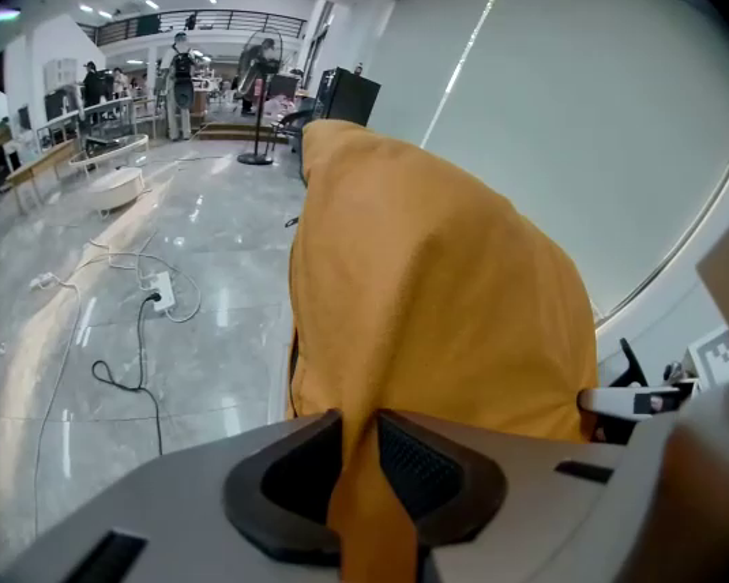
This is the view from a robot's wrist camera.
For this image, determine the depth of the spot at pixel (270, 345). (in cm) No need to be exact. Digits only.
70
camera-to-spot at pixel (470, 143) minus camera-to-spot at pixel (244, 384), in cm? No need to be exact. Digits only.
53
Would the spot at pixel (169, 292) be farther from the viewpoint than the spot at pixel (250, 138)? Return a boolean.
False
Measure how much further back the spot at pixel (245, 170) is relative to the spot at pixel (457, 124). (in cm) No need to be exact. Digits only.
50
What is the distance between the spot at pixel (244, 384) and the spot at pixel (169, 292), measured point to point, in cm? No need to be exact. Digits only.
52
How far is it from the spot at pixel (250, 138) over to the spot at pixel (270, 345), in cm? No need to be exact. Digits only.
328
